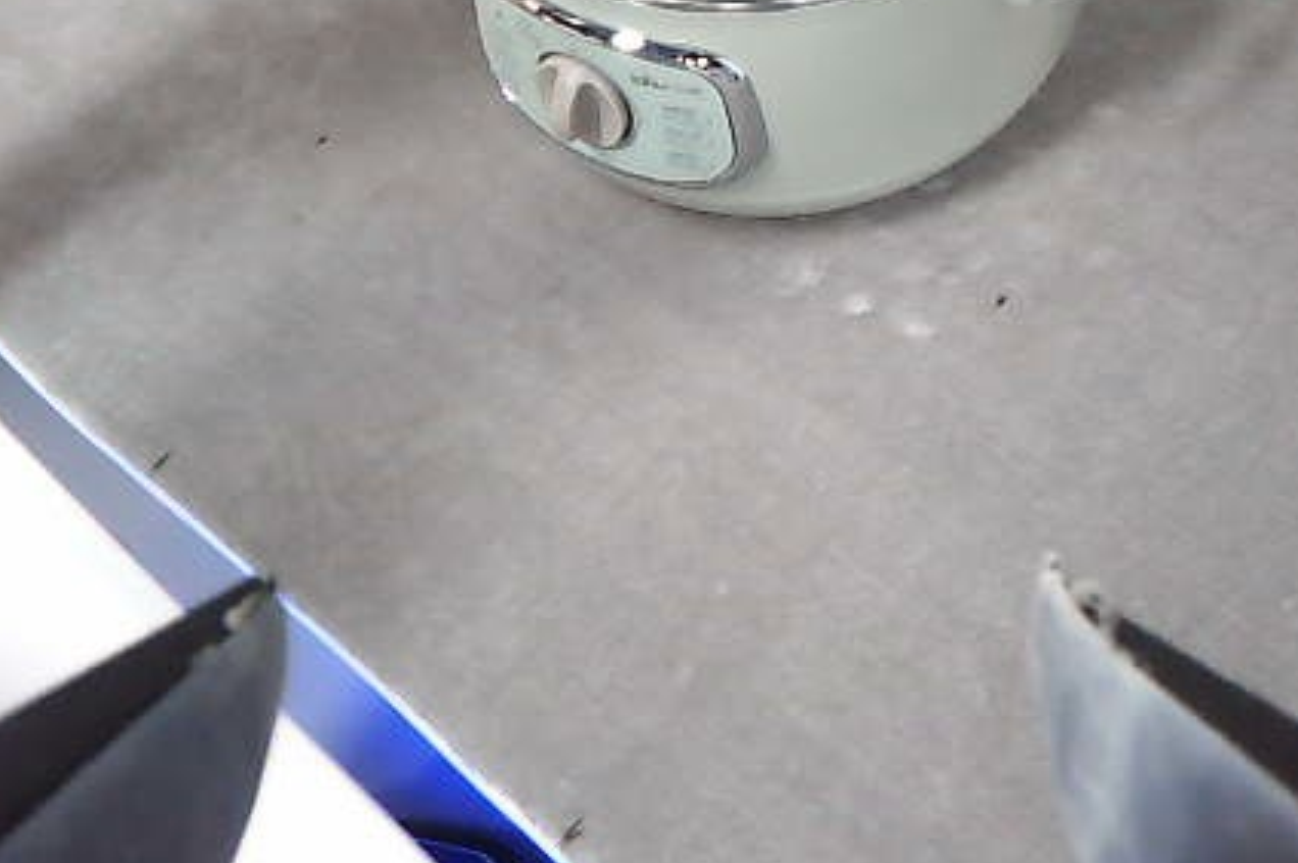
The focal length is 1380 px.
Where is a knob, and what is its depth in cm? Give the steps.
Pixel: (586, 105)
Edge pixels: (546, 102), (626, 102)
Size in pixels = 626 − 546 = 80 px
Physical size ≈ 2.9 cm
Distance from the camera = focal length × physical size / size in pixels = 1380 × 2.9 / 80 = 50.0 cm
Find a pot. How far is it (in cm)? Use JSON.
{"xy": [714, 87], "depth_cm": 45.8}
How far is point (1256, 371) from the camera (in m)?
0.50
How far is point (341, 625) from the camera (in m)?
0.49
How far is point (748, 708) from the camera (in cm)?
45.8
